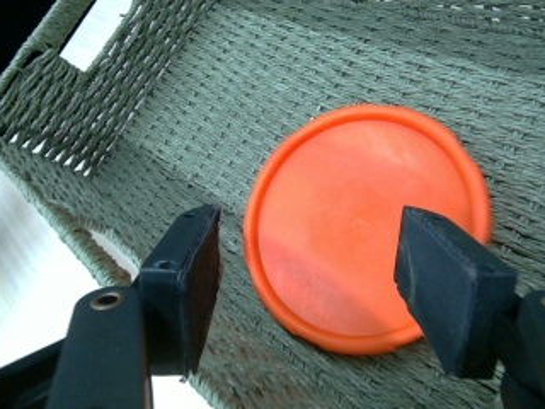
Q1. What's the range from the camera to the orange plate @ (355,222)?
A1. 0.227 m

Q2. depth from camera for point (540,109)
A2. 0.215 m

Q3. Compute the depth difference, point (215,137) minus point (472,82).
A3. 0.083 m

